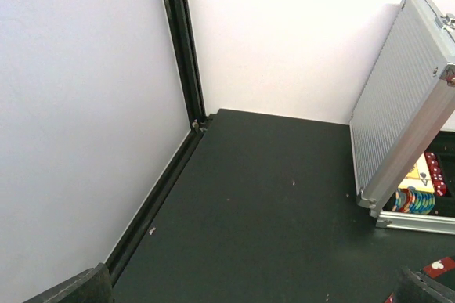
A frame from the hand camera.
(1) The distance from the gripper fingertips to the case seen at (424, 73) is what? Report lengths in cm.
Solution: 30 centimeters.
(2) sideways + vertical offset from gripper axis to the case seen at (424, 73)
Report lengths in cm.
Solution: 17 centimeters right, 4 centimeters up.
